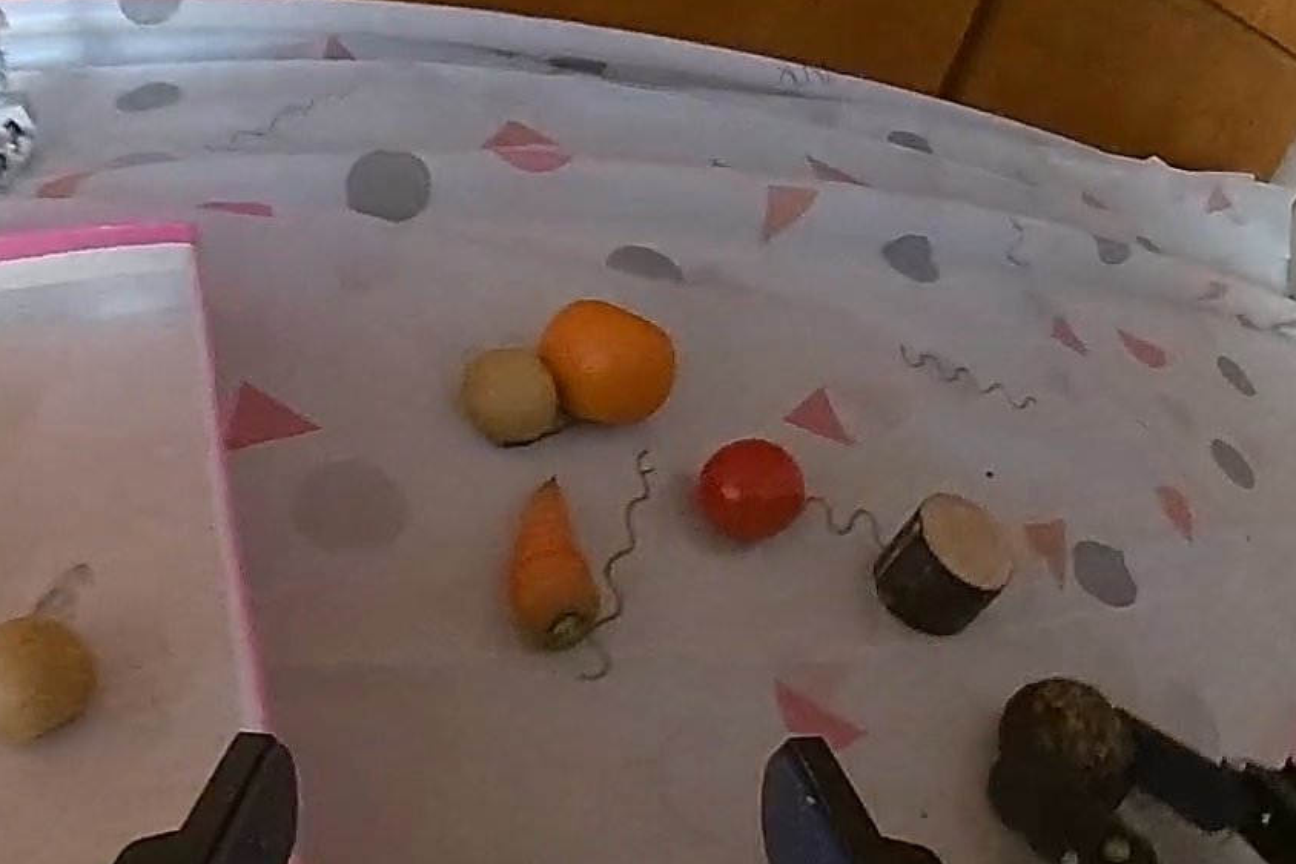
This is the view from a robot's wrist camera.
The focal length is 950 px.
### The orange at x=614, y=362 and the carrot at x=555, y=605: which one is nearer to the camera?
The carrot sits closer.

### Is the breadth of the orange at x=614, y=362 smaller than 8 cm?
Yes

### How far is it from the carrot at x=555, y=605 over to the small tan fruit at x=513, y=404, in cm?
roughly 6.8 cm

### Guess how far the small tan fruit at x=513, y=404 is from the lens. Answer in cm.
26.0 cm, roughly.

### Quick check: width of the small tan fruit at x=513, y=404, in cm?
My estimate is 2.7 cm.

